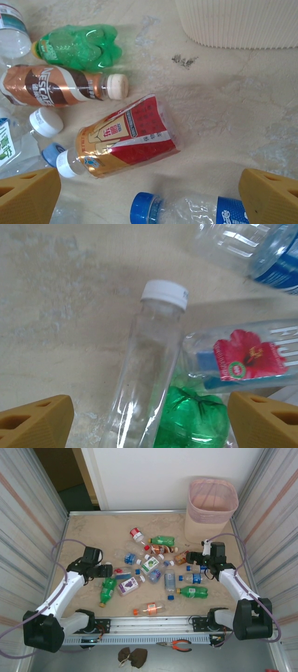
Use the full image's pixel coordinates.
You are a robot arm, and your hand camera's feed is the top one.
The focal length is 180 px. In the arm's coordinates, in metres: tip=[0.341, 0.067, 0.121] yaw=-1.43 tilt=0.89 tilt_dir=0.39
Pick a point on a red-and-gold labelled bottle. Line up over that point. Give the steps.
Red-and-gold labelled bottle: pixel (125, 138)
Where the gripper would land: (179, 181)
Error right in the picture ≈ -0.037 m
Error up in the picture ≈ 0.034 m
Picture right, in the arm's axes = (cos(yaw), sin(yaw)) = (cos(-1.43), sin(-1.43)) = (0.140, -0.990)
Picture up, in the arm's axes = (-sin(yaw), cos(yaw)) = (0.990, 0.140)
Move = error right × picture right + error up × picture up = -0.037 × (0.140, -0.990) + 0.034 × (0.990, 0.140) = (0.028, 0.041) m
Goal = tip + move = (0.341, 0.067) + (0.028, 0.041) = (0.369, 0.108) m
Length of the move = √(0.028² + 0.041²) = 0.050 m
Lined up before the move (within 0.02 m)? 0.050 ≥ 0.02, so no
